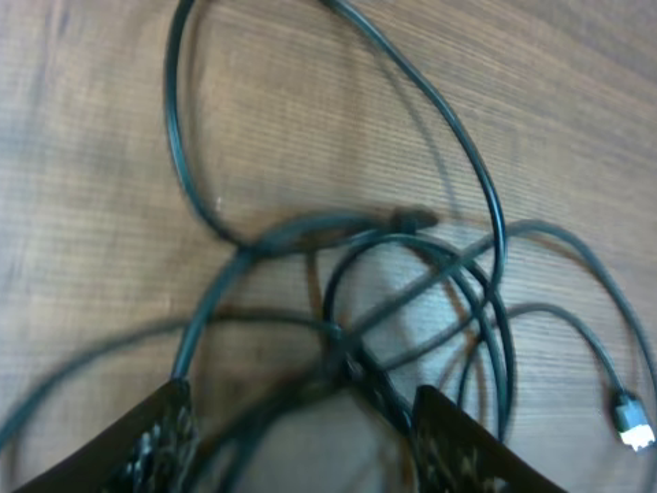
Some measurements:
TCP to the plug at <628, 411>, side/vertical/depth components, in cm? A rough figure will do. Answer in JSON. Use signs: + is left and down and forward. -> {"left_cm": -16, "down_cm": 10, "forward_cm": 9}
